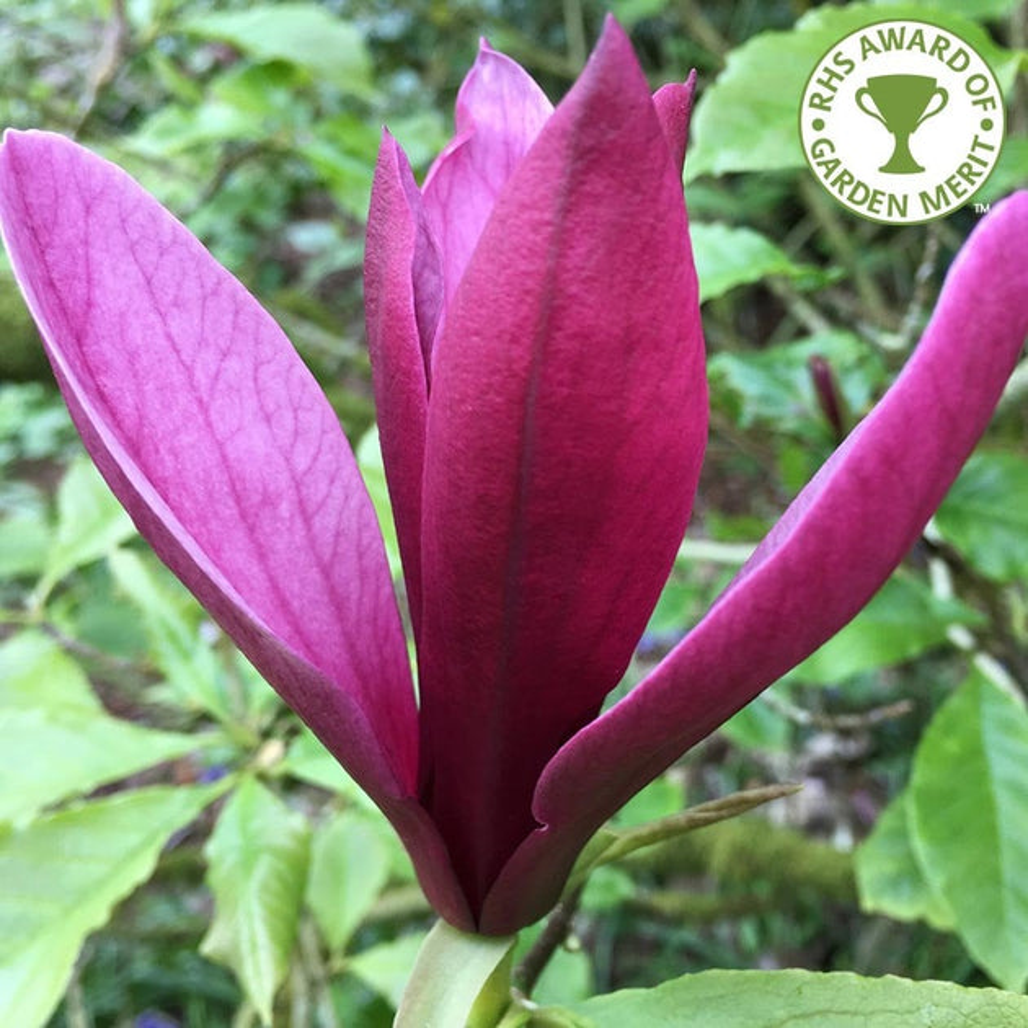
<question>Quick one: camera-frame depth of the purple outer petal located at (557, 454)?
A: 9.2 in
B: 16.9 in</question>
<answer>A</answer>
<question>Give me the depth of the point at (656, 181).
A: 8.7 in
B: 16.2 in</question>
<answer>A</answer>
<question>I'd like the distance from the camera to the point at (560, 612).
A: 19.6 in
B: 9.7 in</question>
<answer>B</answer>
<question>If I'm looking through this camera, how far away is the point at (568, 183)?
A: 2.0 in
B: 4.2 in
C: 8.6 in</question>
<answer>C</answer>
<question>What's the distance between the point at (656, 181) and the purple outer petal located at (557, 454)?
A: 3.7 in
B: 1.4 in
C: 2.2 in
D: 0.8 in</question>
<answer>B</answer>
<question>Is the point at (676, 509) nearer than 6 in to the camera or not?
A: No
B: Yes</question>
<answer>A</answer>
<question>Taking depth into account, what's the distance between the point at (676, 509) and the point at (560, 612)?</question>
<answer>0.8 in</answer>
